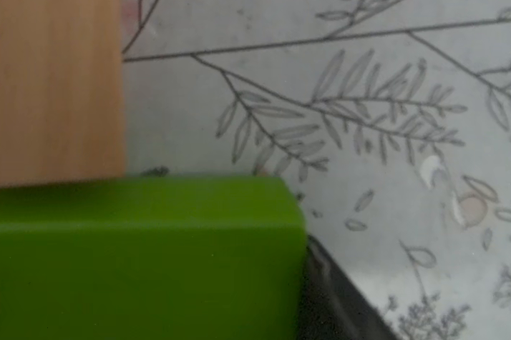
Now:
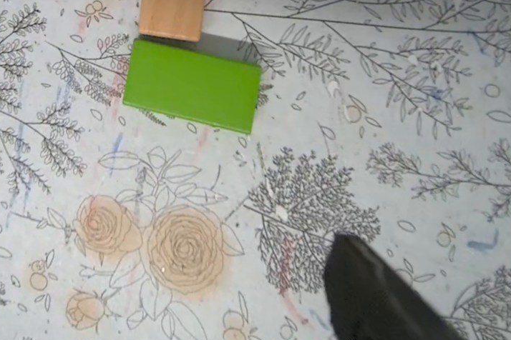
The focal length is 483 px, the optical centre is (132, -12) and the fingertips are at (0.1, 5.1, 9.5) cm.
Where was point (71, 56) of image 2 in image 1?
out of view
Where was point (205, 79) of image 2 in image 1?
[159, 278]
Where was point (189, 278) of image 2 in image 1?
out of view
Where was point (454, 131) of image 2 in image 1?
out of view
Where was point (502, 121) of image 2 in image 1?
out of view
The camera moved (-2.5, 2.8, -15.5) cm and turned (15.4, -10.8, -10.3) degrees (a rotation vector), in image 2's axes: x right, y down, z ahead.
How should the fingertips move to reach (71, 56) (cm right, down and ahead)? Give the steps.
In image 1: out of view, so can't triangulate
Depth ≈ 24.5 cm
Right of the camera ≈ -3.1 cm
Down from the camera ≈ 3.2 cm
From the fingertips = (right, down, depth) - fingertips = (-3.1, 3.2, 24.5) - (0.1, 5.1, 9.5) = (-3.2, -1.9, 15.0) cm
Would closing now pinch that exact spot? no
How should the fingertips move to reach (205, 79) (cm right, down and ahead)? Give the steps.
In image 1: (159, 278)
Lens distortion: small
Without the rotation = (159, 278) rotated by (-15.4, 10.8, 10.3) degrees = (190, 514)
Disparity in y = 514 - 79 = 435 px
Pixels from centre = 514 - (-12) = 526 px
Depth = (focal length · move down - pixels from centre · move ahead) / disparity = (483 · 2.8 - 526 · (-15.5)) / 435 = (1352.4 - (-8153)) / 435 = 9505.4 / 435 = 21.9 cm
Right of the camera ≈ 3.3 cm
Down from the camera ≈ 3.9 cm
From the fingertips = (right, down, depth) - fingertips = (3.3, 3.9, 21.9) - (0.1, 5.1, 9.5) = (3.2, -1.2, 12.4) cm
Would closing now pinch that exact spot? no
